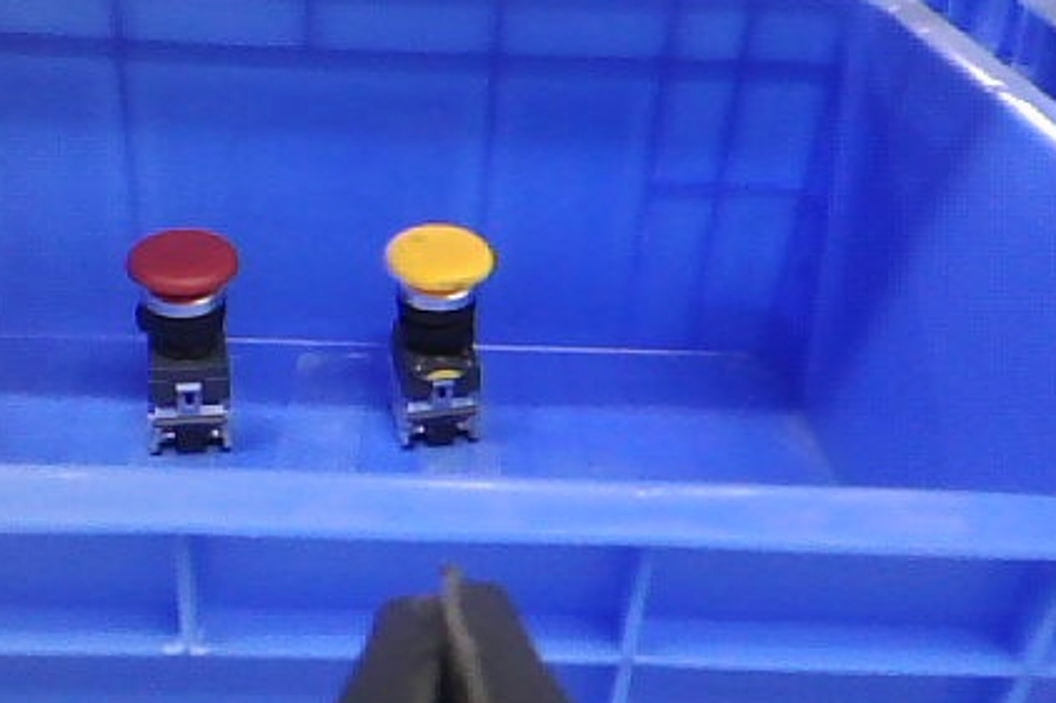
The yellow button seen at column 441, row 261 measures 3.8 centimeters across.
